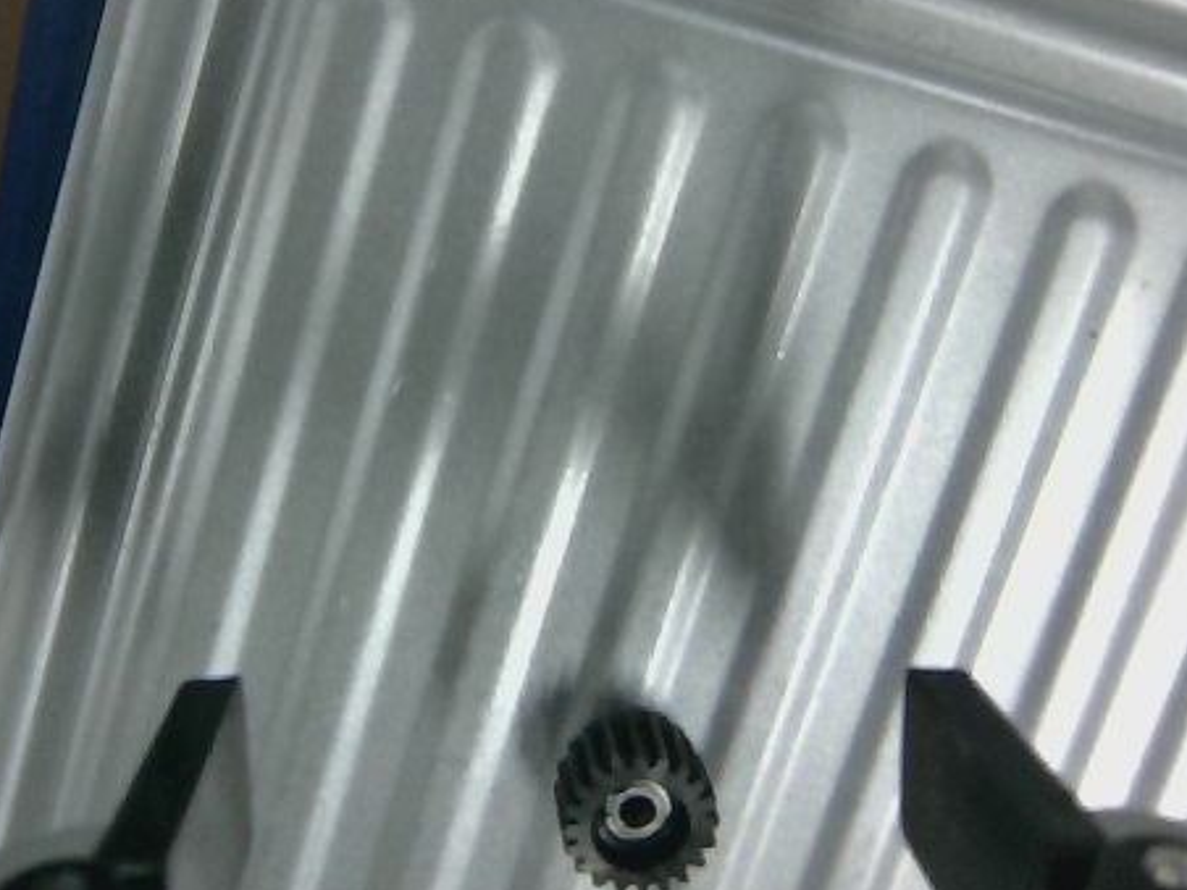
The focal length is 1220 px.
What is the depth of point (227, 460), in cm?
17.0
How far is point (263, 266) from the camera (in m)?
0.17
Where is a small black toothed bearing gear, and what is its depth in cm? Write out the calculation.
Position in the image: (634, 788)
Opposite edges: (561, 826), (708, 777)
Size in the image = sqrt((708 - 561)^2 + (826 - 777)^2) = 155 px
True size ≈ 2.1 cm
Distance from the camera = focal length * true size / size in the image = 1220 * 2.1 / 155 = 16.5 cm
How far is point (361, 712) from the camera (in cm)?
17.4
